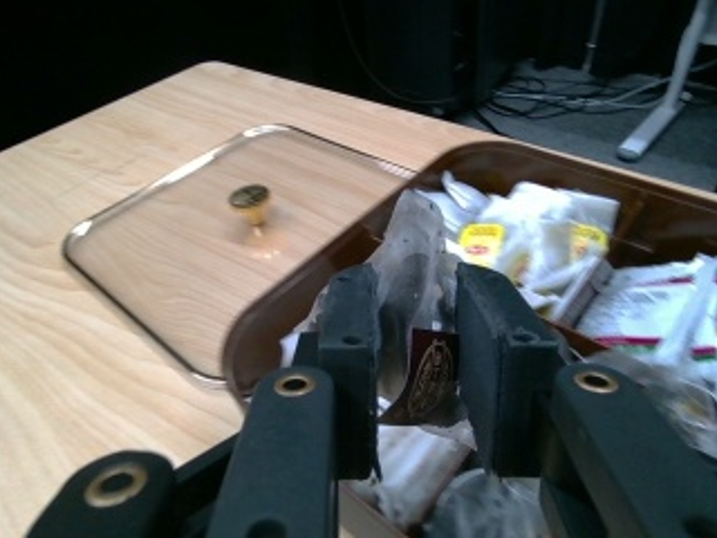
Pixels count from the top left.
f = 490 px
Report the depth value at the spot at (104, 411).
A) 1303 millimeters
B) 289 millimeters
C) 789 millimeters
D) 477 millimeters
B)
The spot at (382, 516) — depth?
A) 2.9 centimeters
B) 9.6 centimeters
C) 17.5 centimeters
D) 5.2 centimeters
C)
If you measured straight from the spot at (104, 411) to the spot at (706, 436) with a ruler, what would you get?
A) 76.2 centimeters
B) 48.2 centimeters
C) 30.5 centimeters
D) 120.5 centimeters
C)
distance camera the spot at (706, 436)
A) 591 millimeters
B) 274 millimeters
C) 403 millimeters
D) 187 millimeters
D)
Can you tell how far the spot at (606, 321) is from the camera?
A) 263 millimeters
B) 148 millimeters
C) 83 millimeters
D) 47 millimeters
A)
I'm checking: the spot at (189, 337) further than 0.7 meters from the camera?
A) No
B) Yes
A)
